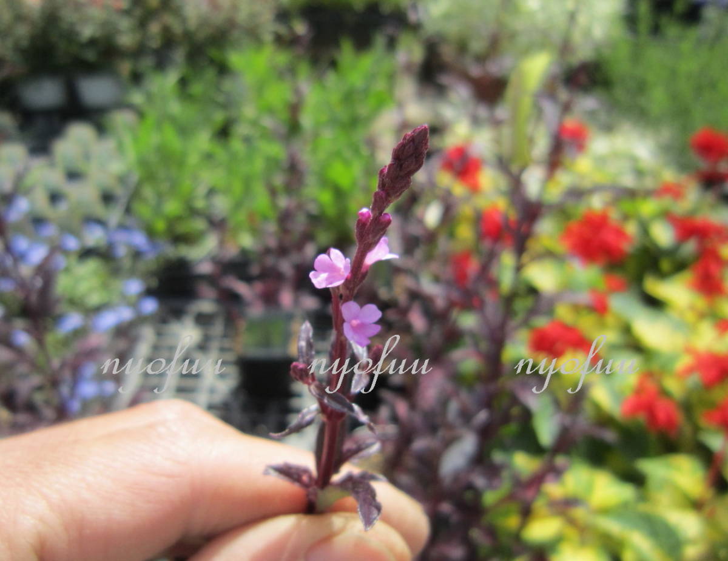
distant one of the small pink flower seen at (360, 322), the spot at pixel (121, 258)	The spot at pixel (121, 258).
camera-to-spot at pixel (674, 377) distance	54.1 cm.
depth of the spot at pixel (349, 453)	30.6 cm.
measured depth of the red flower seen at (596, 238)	60.6 cm.
